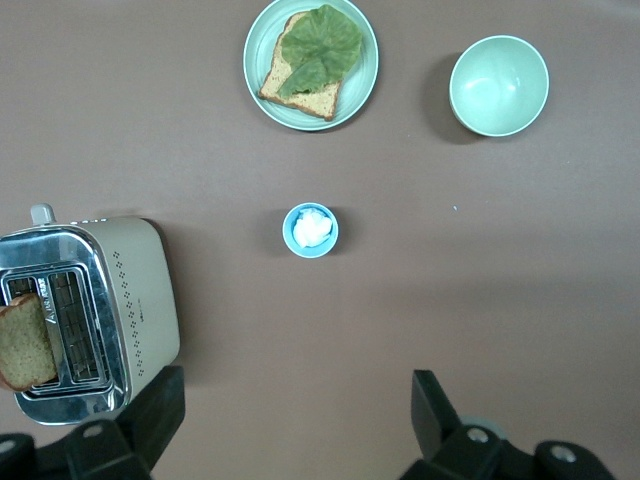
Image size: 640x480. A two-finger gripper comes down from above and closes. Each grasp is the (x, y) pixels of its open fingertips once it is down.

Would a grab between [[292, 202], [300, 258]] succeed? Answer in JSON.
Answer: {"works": true}

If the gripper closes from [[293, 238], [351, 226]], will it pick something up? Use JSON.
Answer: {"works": false, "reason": "finger_hits_object"}

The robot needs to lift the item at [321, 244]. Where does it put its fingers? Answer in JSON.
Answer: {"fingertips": [[297, 202], [336, 245]]}

